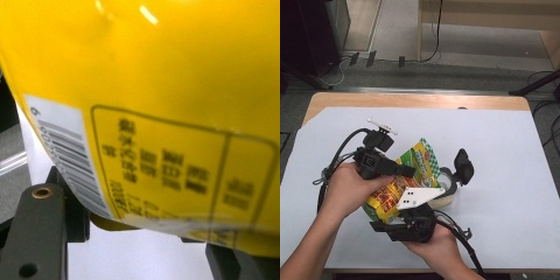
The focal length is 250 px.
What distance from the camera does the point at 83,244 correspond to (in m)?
0.188

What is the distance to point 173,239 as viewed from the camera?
179mm

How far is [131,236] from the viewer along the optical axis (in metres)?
0.186

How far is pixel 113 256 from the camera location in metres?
0.178

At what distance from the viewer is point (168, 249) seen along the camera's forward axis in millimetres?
175

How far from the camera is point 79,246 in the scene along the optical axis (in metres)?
0.187

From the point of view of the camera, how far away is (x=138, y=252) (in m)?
0.177

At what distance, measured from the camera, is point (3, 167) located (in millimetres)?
1121

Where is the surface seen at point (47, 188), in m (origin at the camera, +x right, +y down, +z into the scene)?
(-0.030, 0.016, 0.080)

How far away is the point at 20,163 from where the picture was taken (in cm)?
112.5
